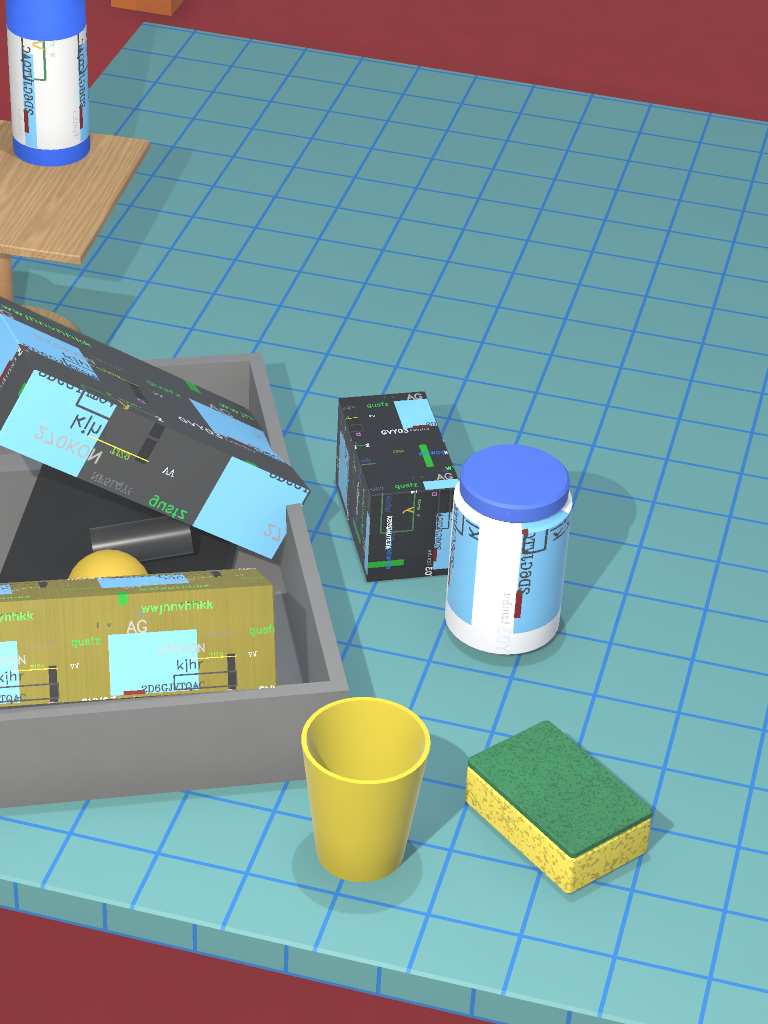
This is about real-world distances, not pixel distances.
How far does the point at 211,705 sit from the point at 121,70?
3.405ft

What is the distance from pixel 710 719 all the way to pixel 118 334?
640 millimetres

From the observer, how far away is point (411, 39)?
3.86m

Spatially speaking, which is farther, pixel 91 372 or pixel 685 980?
pixel 91 372

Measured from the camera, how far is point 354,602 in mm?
1764

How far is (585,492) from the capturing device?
1885mm

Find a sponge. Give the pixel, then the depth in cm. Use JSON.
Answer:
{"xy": [558, 805], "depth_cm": 154.9}

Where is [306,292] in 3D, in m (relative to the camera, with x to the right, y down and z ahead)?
(-0.067, -0.189, 2.101)

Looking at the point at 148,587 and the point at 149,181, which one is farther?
the point at 149,181

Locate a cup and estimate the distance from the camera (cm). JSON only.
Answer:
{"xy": [359, 809], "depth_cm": 149.0}

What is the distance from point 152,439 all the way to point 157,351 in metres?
0.36

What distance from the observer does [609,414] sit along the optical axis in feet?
6.47

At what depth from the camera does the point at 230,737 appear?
1.58 m

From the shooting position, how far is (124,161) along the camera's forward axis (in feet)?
6.36

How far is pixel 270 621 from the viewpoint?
1566 mm

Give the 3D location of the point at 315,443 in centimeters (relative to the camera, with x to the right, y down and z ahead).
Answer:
(-5.4, -5.4, 192.1)

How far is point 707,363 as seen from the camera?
6.688 feet

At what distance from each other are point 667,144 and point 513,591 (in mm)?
799

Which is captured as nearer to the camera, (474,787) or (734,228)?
(474,787)
